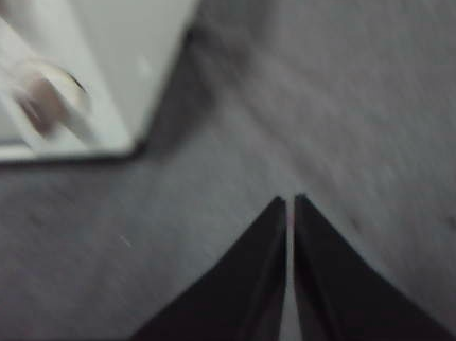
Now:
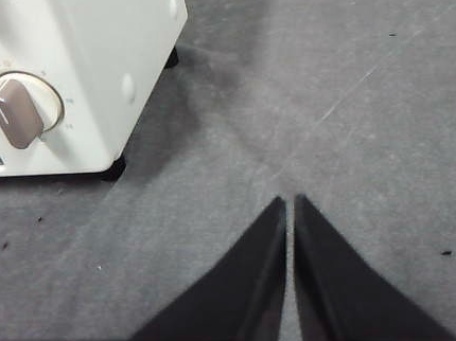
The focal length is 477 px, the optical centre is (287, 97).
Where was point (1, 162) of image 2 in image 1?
[27, 146]
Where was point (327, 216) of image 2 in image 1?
[338, 190]
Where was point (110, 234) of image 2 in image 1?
[135, 209]
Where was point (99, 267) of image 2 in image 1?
[125, 240]
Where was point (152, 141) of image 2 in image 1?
[169, 118]
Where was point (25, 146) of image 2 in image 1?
[50, 132]
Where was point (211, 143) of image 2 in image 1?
[226, 119]
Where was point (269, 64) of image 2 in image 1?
[280, 37]
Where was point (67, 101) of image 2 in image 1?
[86, 88]
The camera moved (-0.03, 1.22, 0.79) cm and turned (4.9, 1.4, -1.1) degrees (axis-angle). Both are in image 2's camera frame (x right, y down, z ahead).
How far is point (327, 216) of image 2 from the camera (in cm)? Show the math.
Match in image 1: (338, 190)
Lens distortion: small
Corrected for the turn = (338, 190) rotated by (-4.9, -1.4, 1.1) degrees = (325, 234)
Parallax in y = 234 - 216 = 18 px
Pixels from centre = 234 - 97 = 137 px
Depth = (focal length * move down - pixels from centre * move ahead) / parallax = (477 * 1.22 - 137 * 0.79) / 18 = (581.94 - 108.23) / 18 = 473.71 / 18 = 26.3 cm
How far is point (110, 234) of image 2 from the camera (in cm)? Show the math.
Match in image 1: (135, 209)
Lens distortion: small
Corrected for the turn = (135, 209) rotated by (-4.9, -1.4, 1.1) degrees = (116, 251)
Parallax in y = 251 - 234 = 17 px
Pixels from centre = 251 - 97 = 154 px
Depth = (focal length * move down - pixels from centre * move ahead) / parallax = (477 * 1.22 - 154 * 0.79) / 17 = (581.94 - 121.66) / 17 = 460.28 / 17 = 27.1 cm
